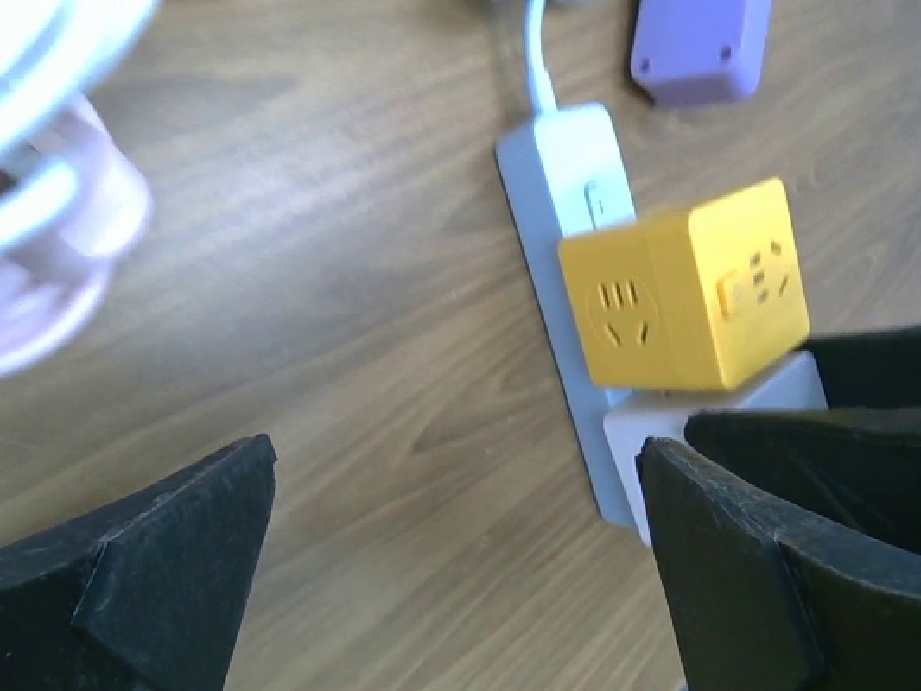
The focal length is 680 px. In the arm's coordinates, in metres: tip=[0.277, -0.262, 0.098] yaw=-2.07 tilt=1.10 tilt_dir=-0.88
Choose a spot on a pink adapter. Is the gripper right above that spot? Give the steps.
Pink adapter: at (4, 315)
Spot straight below the gripper: (309, 444)
Gap right in the picture ≈ -0.083 m
Gap up in the picture ≈ 0.032 m
Picture right, in the arm's axes = (cos(yaw), sin(yaw)) = (cos(-2.07), sin(-2.07)) = (-0.479, -0.878)
Picture up, in the arm's axes = (-sin(yaw), cos(yaw)) = (0.878, -0.479)
Move = gap right · picture right + gap up · picture up = -0.083 · (-0.479, -0.878) + 0.032 · (0.878, -0.479) = (0.068, 0.058) m
Goal = tip + move = (0.277, -0.262) + (0.068, 0.058) = (0.345, -0.204) m
Length of the move = √(0.068² + 0.058²) = 0.089 m
Lined up (within 0.02 m)? 0.089 ≥ 0.02, so no
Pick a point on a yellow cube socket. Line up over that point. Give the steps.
Yellow cube socket: at (688, 297)
Spot straight below the gripper: (309, 444)
Gap right in the picture ≈ 0.094 m
Gap up in the picture ≈ 0.045 m
Picture right, in the arm's axes = (cos(yaw), sin(yaw)) = (cos(-2.07), sin(-2.07)) = (-0.479, -0.878)
Picture up, in the arm's axes = (-sin(yaw), cos(yaw)) = (0.878, -0.479)
Move = gap right · picture right + gap up · picture up = 0.094 · (-0.479, -0.878) + 0.045 · (0.878, -0.479) = (-0.006, -0.104) m
Goal = tip + move = (0.277, -0.262) + (-0.006, -0.104) = (0.271, -0.366) m
Length of the move = √((-0.006)² + (-0.104)²) = 0.104 m
Lined up before the move (within 0.02 m)? 0.104 ≥ 0.02, so no
